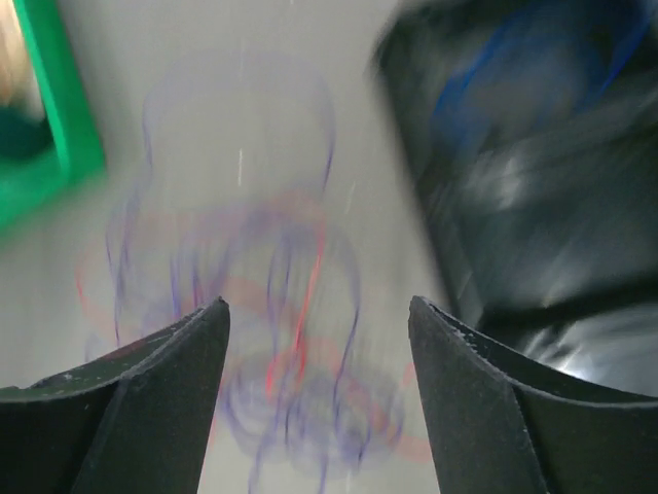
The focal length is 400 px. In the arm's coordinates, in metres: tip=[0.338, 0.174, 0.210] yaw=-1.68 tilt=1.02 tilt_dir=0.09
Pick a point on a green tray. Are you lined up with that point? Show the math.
Green tray: at (33, 180)
Spot straight below the gripper: (392, 301)
Gap right in the picture ≈ -0.337 m
Gap up in the picture ≈ 0.114 m
Picture right, in the arm's axes = (cos(yaw), sin(yaw)) = (cos(-1.68), sin(-1.68)) = (-0.109, -0.994)
Picture up, in the arm's axes = (-sin(yaw), cos(yaw)) = (0.994, -0.109)
Move = gap right × picture right + gap up × picture up = -0.337 × (-0.109, -0.994) + 0.114 × (0.994, -0.109) = (0.150, 0.323) m
Goal = tip + move = (0.338, 0.174) + (0.150, 0.323) = (0.488, 0.497) m
Length of the move = √(0.150² + 0.323²) = 0.356 m
Lined up (within 0.02 m)? 0.356 ≥ 0.02, so no
